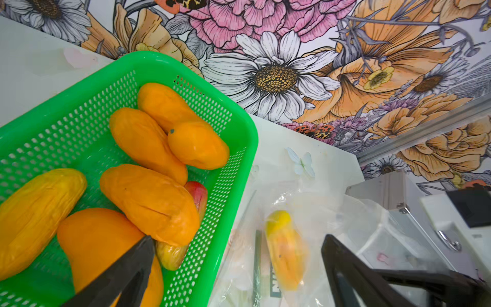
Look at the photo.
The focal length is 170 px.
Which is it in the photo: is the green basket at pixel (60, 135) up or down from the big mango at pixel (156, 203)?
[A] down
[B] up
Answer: [B] up
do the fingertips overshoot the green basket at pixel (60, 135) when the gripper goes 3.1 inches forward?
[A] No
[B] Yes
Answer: [A] No
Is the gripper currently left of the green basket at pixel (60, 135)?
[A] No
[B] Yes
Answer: [A] No
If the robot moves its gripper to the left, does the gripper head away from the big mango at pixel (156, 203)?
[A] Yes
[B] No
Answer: [B] No
